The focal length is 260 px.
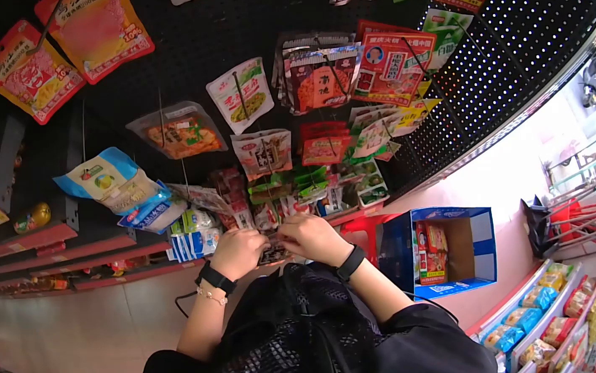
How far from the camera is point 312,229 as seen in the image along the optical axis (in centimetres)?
40.6

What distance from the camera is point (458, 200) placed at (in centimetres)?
139.2

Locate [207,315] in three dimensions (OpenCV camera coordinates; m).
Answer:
(-0.132, 0.198, 0.342)

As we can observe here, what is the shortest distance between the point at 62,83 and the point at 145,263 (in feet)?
3.402

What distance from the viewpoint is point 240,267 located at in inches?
14.95

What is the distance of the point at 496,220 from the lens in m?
1.426

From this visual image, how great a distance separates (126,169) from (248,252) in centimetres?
24.9

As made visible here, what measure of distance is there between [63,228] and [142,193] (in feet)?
0.611

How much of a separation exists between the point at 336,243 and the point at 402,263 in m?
0.340

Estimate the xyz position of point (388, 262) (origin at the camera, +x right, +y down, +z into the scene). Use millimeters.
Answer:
(280, 233, 740)

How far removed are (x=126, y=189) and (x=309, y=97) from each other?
385 mm

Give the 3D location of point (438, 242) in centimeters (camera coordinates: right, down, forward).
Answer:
(50.4, 20.1, 81.0)

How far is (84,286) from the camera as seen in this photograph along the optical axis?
1080mm

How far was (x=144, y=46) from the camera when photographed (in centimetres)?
27.2

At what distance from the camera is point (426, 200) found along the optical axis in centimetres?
135.3

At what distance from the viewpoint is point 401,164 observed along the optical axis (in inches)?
61.20

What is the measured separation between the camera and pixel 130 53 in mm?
267

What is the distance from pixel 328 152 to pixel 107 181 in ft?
1.742
